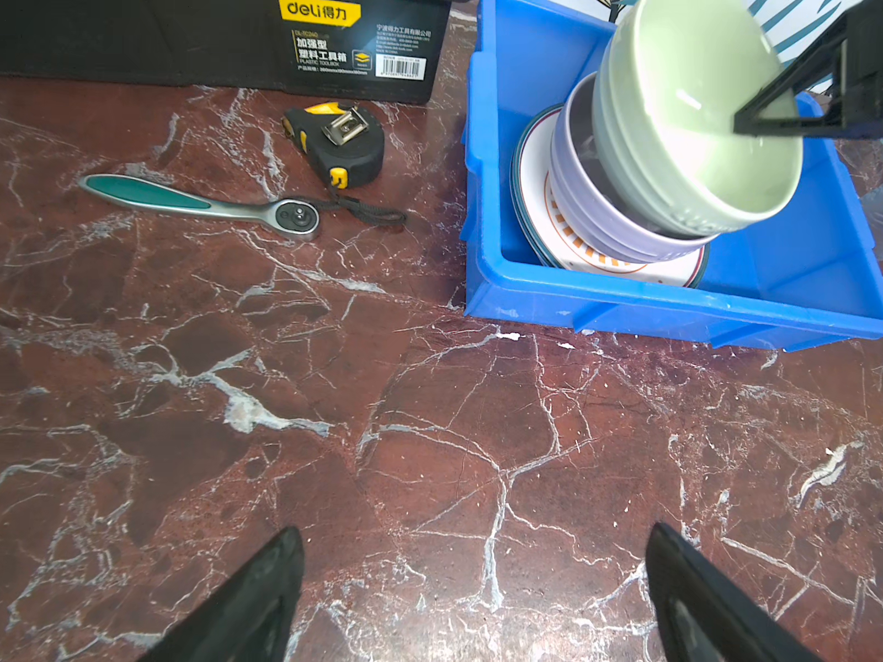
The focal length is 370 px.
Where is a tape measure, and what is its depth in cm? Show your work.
Position in the image: (337, 134)
Edges: (303, 151), (383, 137)
Span in pixels = √((383 − 303)² + (151 − 137)²) = 81 px
True span ≈ 6.4 cm
Distance from the camera = focal length × true span ÷ span in pixels = 370 × 6.4 ÷ 81 = 29.2 cm
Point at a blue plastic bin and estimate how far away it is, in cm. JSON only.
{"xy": [793, 291], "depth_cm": 37.9}
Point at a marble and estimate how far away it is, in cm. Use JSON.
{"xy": [205, 382], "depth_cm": 24.4}
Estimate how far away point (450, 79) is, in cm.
38.5
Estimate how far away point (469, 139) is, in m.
0.242
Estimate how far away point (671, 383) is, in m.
0.348
